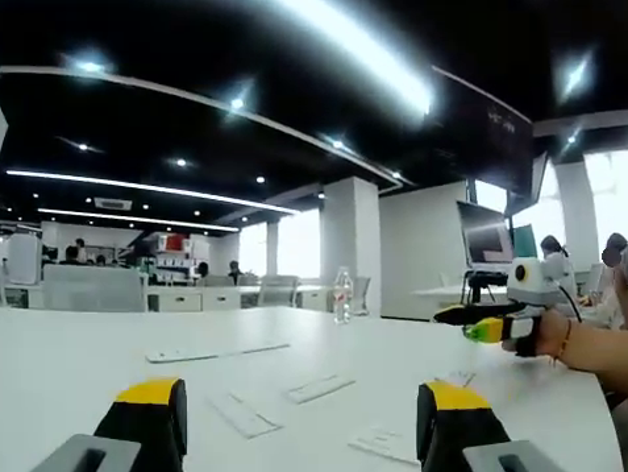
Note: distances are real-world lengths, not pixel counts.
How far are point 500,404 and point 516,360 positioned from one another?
6.85 inches

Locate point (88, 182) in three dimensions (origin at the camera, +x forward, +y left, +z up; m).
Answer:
(3.891, 4.180, 1.086)

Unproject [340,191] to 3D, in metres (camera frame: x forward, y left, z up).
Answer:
(4.866, -0.468, 0.777)

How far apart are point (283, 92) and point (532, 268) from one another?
2.870 metres

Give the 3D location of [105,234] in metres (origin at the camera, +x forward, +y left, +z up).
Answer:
(5.014, 4.676, 0.117)

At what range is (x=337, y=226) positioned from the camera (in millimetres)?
4781

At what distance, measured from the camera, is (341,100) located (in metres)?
2.789

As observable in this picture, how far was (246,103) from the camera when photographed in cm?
274.3

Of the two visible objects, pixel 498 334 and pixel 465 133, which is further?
pixel 465 133

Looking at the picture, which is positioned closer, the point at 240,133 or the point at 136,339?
the point at 136,339

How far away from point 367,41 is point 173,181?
13.422 feet

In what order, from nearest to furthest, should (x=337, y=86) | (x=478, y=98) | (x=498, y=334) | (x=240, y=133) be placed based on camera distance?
(x=498, y=334), (x=478, y=98), (x=337, y=86), (x=240, y=133)

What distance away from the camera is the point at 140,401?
0.242ft

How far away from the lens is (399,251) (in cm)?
503.7

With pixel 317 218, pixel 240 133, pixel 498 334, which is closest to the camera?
pixel 498 334

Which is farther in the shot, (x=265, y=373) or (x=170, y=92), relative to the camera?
(x=170, y=92)

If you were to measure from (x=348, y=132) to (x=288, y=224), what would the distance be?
296.3 centimetres

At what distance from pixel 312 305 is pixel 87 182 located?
464.0 centimetres

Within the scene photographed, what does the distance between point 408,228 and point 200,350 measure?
16.309 feet

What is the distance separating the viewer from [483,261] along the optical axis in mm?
805

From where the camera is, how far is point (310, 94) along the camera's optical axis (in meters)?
2.670

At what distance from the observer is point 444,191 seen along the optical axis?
15.295 feet

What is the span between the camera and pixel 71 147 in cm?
277.6
